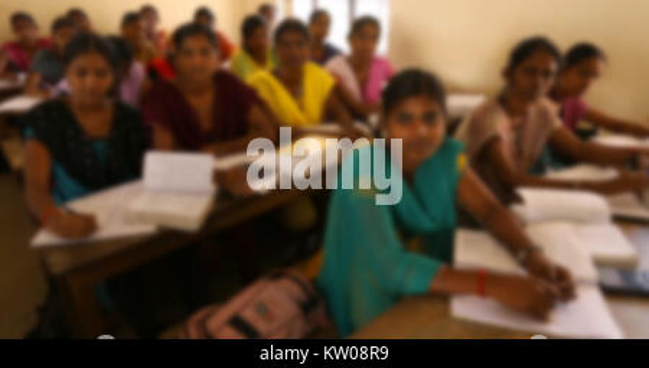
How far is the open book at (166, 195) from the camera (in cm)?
123.3
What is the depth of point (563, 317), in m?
0.781
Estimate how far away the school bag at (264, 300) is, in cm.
95.3
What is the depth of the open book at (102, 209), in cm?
119.0
